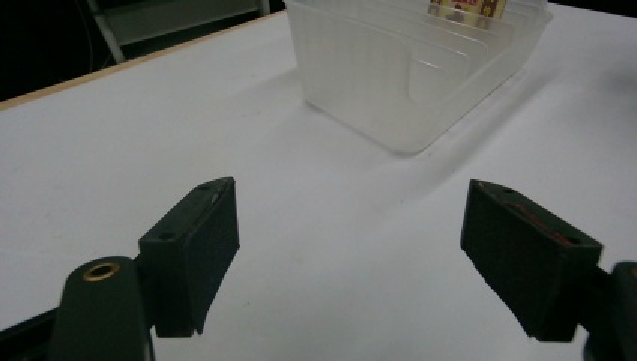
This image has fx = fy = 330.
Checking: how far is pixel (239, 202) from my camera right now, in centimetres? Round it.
I'd estimate 23 centimetres.
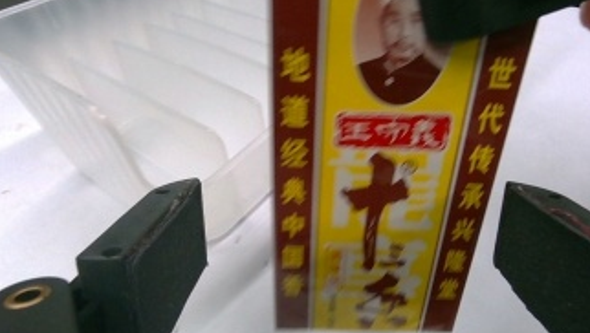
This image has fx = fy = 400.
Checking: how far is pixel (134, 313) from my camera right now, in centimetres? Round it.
I'd estimate 8 centimetres.
